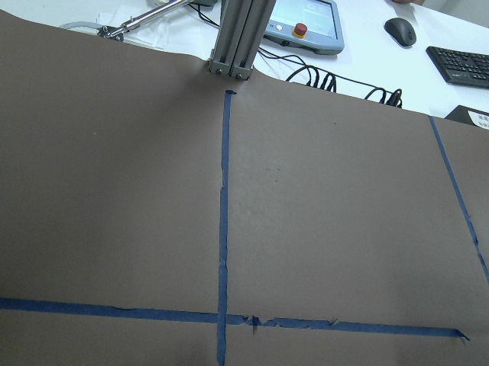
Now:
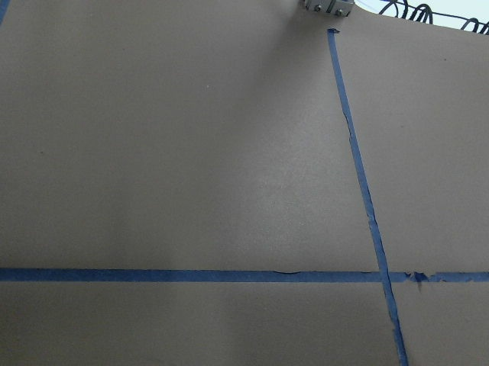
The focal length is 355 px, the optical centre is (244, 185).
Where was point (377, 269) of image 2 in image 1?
[216, 311]
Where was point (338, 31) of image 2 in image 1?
[235, 93]
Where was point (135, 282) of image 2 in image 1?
out of view
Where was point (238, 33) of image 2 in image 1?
[138, 88]
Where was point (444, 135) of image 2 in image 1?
[315, 191]
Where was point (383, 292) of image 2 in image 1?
[215, 333]
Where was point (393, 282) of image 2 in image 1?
[229, 324]
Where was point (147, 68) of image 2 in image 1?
[39, 113]
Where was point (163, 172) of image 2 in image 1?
[27, 208]
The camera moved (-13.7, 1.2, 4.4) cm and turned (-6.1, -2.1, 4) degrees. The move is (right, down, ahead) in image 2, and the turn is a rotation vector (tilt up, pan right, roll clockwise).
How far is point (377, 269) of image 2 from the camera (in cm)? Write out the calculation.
Same point in image 1: (216, 311)
Lens distortion: small
Corrected for the turn = (216, 311) rotated by (6.1, 2.1, -4) degrees = (237, 271)
Disparity in x = 237 - 377 = -140 px
Pixels from centre = 237 - 244 = -7 px
Depth = (focal length * move right - pixels from centre * move ahead) / disparity = (355 * (-13.7) - (-7) * 4.4) / (-140) = (-4863.5 - (-30.8)) / (-140) = -4832.7 / (-140) = 34.5 cm
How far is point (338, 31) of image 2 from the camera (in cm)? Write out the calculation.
Same point in image 1: (235, 93)
Lens distortion: small
Corrected for the turn = (235, 93) rotated by (6.1, 2.1, -4) degrees = (240, 52)
Disparity in x = 240 - 338 = -98 px
Pixels from centre = 240 - 244 = -4 px
Depth = (focal length * move right - pixels from centre * move ahead) / disparity = (355 * (-13.7) - (-4) * 4.4) / (-98) = (-4863.5 - (-17.6)) / (-98) = -4845.9 / (-98) = 49.4 cm
